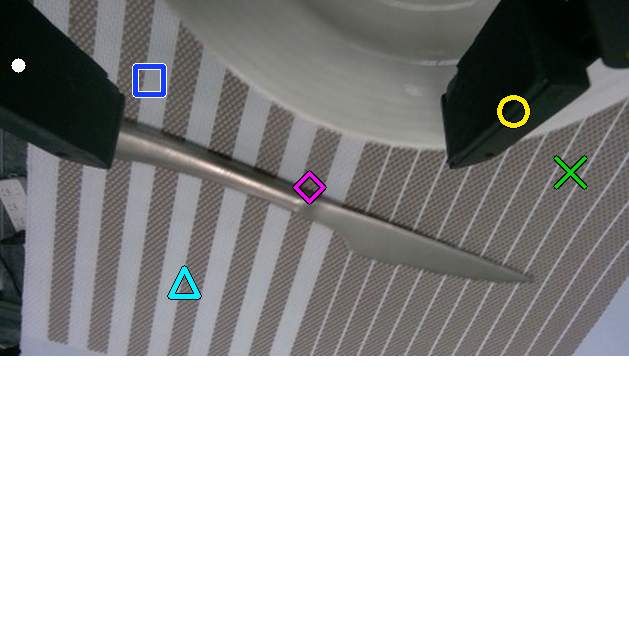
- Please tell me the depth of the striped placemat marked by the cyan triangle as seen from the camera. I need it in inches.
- approx. 6.9 inches
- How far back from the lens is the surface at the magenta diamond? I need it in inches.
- approx. 6.2 inches
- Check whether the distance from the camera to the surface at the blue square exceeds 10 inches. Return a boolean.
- false
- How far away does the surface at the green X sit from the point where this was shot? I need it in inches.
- approx. 5.8 inches
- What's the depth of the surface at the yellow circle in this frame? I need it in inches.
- approx. 2.4 inches
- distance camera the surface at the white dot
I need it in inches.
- approx. 2.5 inches
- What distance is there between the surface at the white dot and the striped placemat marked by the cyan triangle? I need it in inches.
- approx. 5.4 inches
